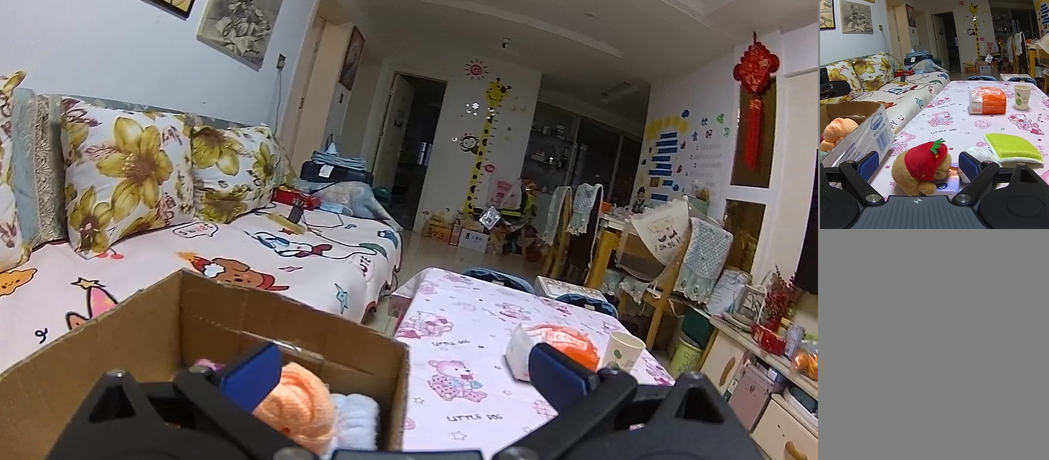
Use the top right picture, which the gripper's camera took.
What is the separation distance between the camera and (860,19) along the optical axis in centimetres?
137.4

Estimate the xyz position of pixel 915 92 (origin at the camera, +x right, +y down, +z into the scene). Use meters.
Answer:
(-0.138, -0.161, 1.123)

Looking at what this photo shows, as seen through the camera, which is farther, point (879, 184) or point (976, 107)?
point (976, 107)

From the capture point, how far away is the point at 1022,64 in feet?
6.337

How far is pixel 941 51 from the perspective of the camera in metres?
4.284

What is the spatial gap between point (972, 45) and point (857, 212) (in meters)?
4.200

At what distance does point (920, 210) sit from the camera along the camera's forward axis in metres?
0.048

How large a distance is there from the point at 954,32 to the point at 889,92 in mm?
3828

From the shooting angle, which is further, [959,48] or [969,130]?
[959,48]

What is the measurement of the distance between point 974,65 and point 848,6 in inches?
128.51

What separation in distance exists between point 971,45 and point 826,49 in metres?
3.513

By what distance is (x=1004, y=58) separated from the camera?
3569 millimetres

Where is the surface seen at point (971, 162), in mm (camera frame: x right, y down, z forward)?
(27, 34, 105)

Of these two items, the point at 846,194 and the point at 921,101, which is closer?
the point at 846,194

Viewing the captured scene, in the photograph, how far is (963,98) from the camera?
627 mm

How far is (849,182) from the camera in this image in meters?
0.063

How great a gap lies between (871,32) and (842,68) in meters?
0.963

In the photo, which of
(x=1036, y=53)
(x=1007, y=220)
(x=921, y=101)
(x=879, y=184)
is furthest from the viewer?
(x=1036, y=53)

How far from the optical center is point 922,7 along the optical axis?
133.19 inches

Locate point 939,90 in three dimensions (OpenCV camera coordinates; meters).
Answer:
(0.041, -0.202, 1.276)

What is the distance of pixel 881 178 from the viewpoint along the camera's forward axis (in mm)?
247

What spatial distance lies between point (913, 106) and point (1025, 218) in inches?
32.88

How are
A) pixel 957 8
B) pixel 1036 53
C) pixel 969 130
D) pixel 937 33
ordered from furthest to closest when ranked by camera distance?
pixel 937 33 > pixel 957 8 > pixel 1036 53 > pixel 969 130
